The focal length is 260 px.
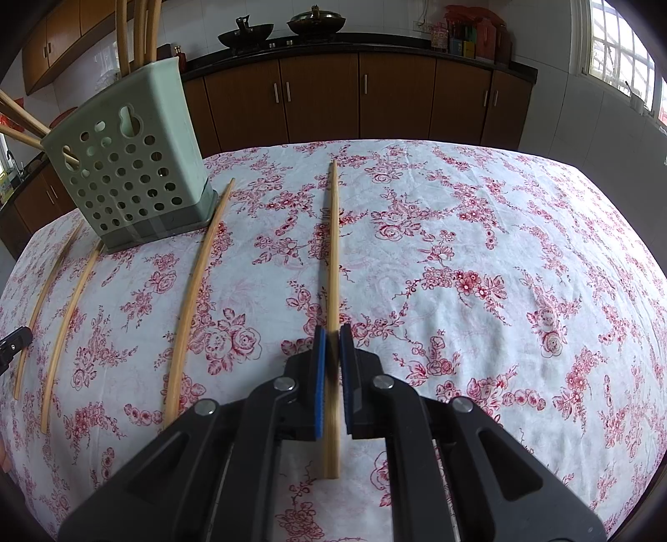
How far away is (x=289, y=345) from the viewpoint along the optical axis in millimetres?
128

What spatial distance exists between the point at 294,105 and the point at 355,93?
0.305 m

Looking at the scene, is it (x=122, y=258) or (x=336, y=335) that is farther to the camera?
(x=122, y=258)

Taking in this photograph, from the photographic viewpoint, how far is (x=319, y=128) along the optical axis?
1.172 metres

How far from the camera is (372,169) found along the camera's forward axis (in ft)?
0.795

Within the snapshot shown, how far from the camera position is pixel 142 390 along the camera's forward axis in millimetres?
107

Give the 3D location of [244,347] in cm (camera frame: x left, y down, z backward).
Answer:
(4.7, 4.0, -12.7)

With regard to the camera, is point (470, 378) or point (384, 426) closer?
point (384, 426)

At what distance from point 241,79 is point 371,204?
1195 millimetres

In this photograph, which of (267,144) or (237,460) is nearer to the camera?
(237,460)

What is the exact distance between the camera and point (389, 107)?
3.638 ft

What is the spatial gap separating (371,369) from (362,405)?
0.062 ft

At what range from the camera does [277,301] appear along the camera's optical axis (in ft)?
0.479

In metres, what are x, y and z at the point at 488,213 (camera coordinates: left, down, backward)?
(-0.141, -0.053, -0.196)

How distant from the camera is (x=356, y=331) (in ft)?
0.433

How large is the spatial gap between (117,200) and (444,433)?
25.3 cm

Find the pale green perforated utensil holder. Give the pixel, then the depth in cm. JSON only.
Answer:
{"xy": [124, 166], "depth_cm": 13.1}

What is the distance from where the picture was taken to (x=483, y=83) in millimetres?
954
